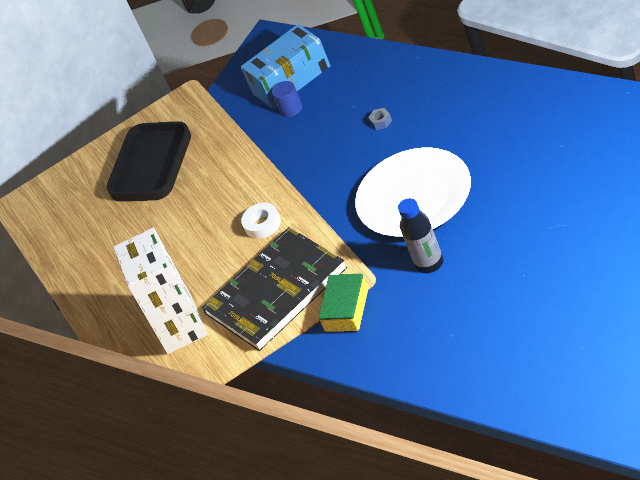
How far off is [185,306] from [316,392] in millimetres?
1051

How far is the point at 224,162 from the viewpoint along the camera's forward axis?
9.895 feet

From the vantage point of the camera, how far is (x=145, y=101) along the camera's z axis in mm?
3560

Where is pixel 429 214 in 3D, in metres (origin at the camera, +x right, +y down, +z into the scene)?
(0.173, -0.040, 2.791)

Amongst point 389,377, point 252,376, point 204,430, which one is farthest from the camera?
point 252,376

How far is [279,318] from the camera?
8.910 ft

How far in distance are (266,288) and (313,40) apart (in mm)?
516

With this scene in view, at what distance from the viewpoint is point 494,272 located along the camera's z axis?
2676mm

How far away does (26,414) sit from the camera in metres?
2.41

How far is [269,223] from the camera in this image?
2858mm

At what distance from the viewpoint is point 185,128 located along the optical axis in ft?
10.09

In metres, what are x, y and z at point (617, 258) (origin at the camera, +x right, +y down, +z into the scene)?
(0.442, 0.027, 2.623)

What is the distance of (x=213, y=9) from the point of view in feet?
13.66

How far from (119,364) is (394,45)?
45.00 inches

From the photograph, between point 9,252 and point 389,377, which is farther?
point 9,252

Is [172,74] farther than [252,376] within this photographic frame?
Yes

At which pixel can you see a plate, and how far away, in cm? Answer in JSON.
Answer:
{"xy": [414, 179], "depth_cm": 285.2}

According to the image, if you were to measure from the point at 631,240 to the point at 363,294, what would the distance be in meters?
0.41
